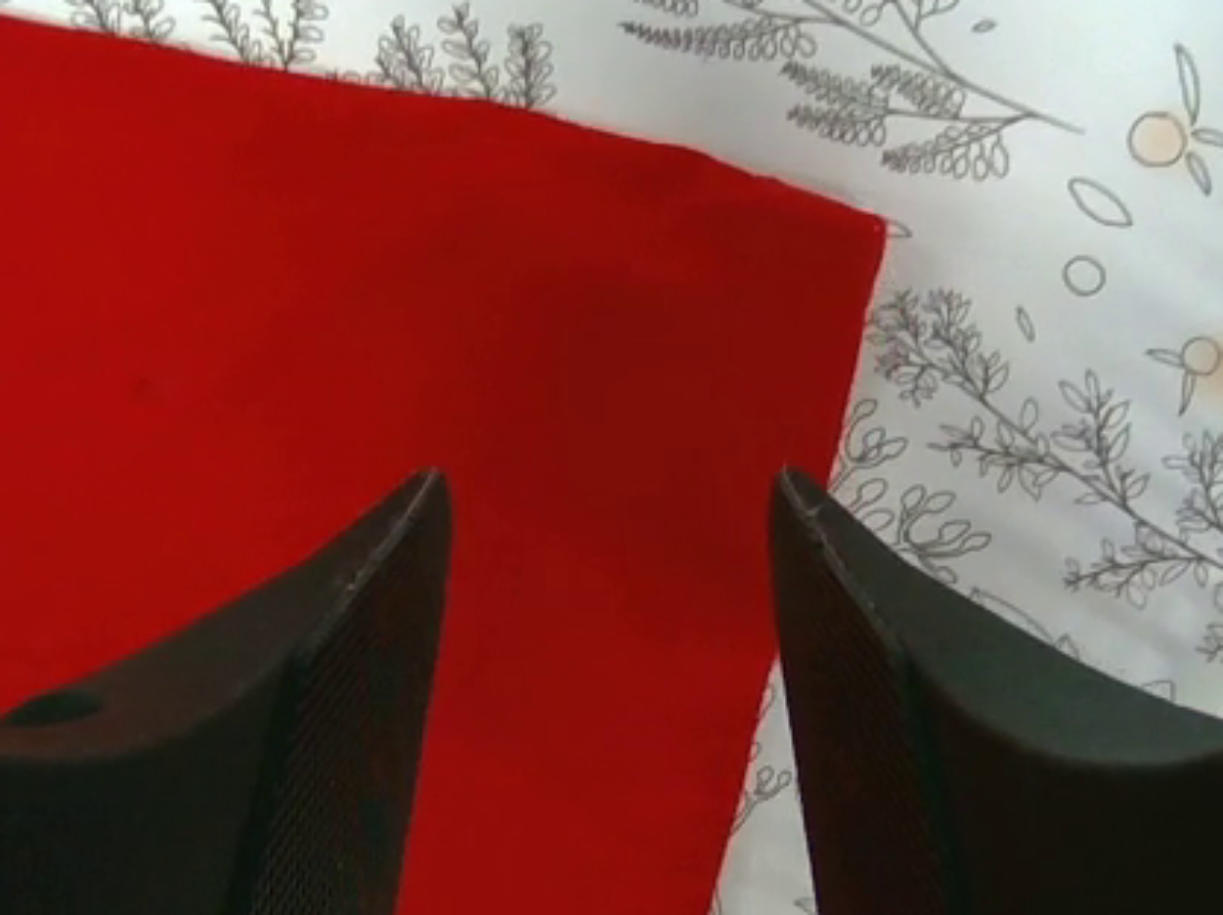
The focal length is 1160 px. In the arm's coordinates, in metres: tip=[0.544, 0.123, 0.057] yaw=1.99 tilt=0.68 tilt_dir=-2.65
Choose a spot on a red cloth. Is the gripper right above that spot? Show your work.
Red cloth: pixel (65, 324)
Spot straight below the gripper: (622, 416)
Gap right in the picture ≈ -0.092 m
Gap up in the picture ≈ 0.015 m
Picture right, in the arm's axes = (cos(yaw), sin(yaw)) = (cos(1.99), sin(1.99)) = (-0.407, 0.913)
Picture up, in the arm's axes = (-sin(yaw), cos(yaw)) = (-0.913, -0.407)
Move = gap right × picture right + gap up × picture up = -0.092 × (-0.407, 0.913) + 0.015 × (-0.913, -0.407) = (0.024, -0.090) m
Goal = tip + move = (0.544, 0.123) + (0.024, -0.090) = (0.568, 0.033) m
Length of the move = √(0.024² + (-0.090)²) = 0.093 m
Lined up (within 0.02 m)? 0.093 ≥ 0.02, so no
